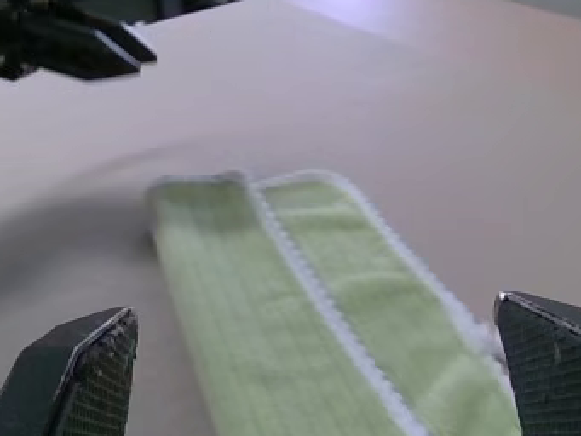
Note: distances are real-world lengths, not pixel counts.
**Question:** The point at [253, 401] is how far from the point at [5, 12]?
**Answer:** 26.1 cm.

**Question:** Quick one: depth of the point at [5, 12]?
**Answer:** 38.7 cm.

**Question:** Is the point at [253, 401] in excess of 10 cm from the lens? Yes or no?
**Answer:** Yes.

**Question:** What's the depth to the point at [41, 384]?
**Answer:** 6.9 cm.

